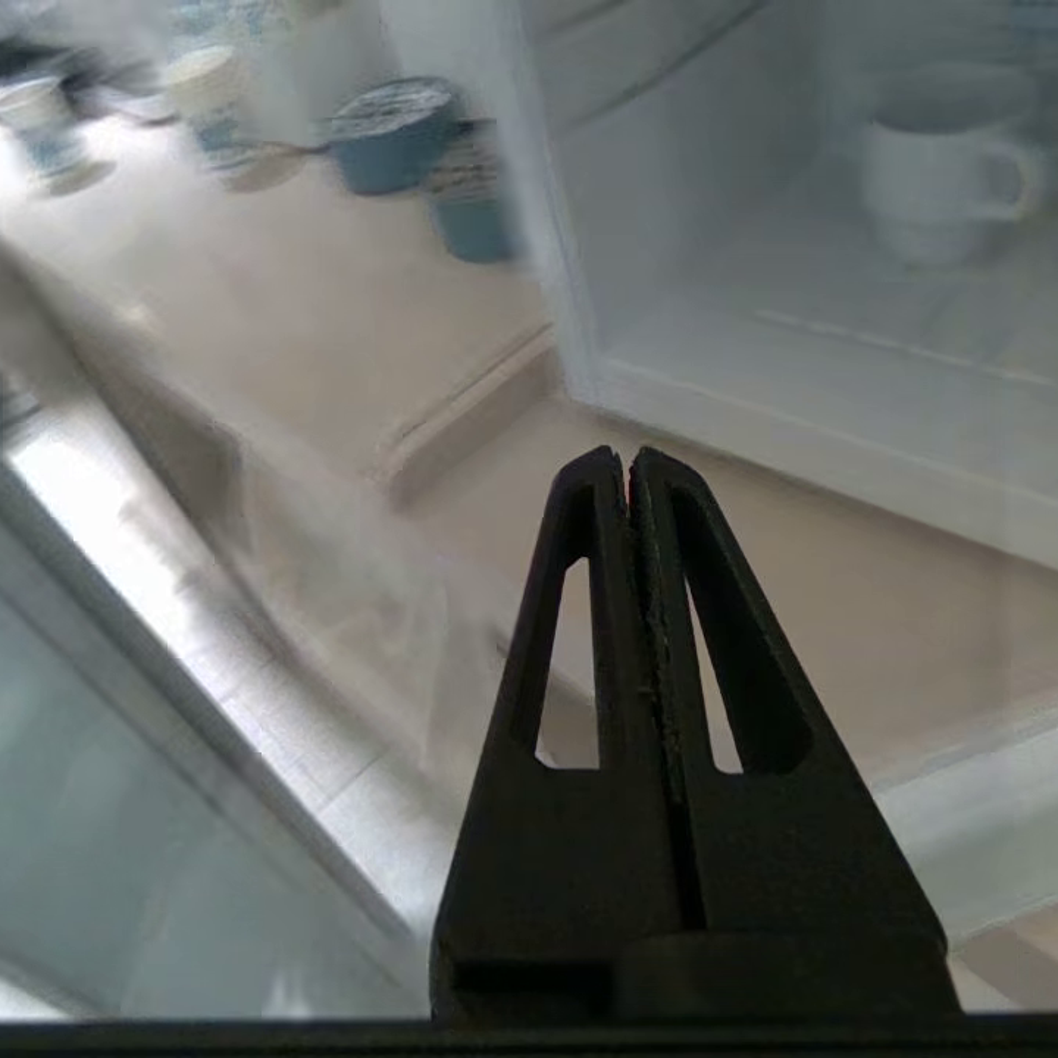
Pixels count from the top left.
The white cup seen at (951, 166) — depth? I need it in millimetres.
428 millimetres
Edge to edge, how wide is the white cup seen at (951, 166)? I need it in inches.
3.2 inches
